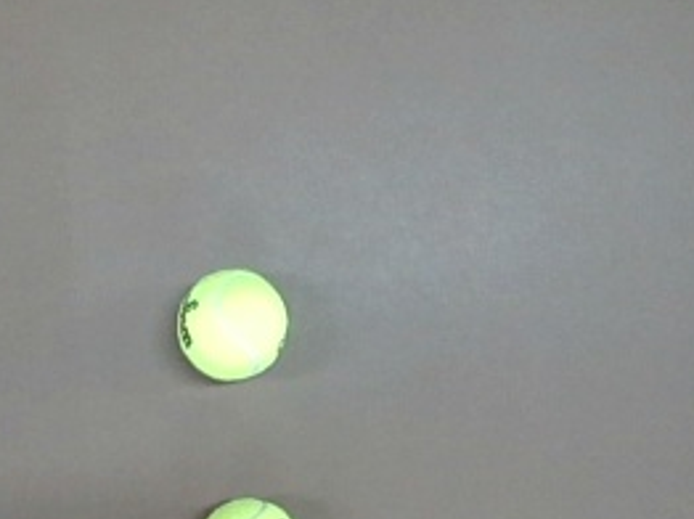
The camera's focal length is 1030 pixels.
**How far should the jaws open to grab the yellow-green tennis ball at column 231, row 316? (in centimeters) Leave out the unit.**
6.5

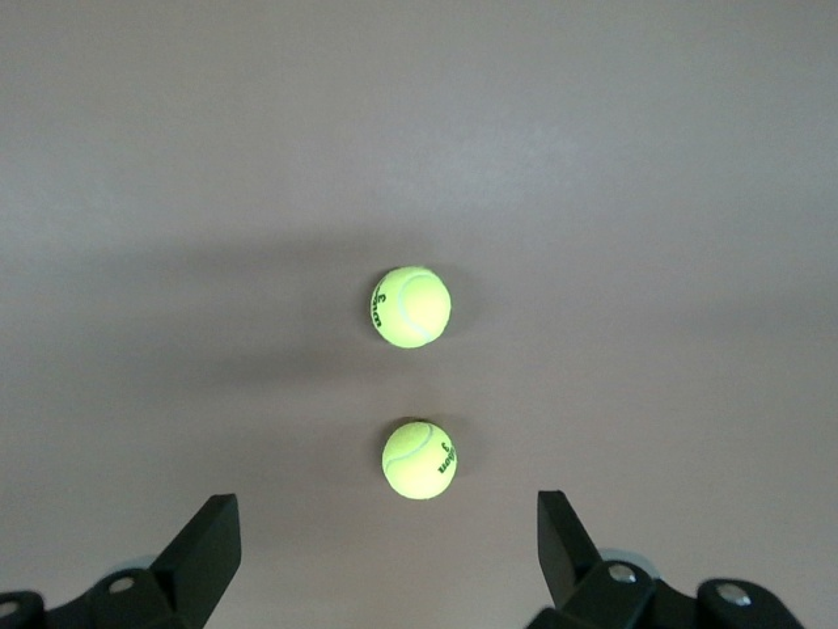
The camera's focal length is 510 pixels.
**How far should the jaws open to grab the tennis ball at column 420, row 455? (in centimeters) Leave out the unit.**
6.6

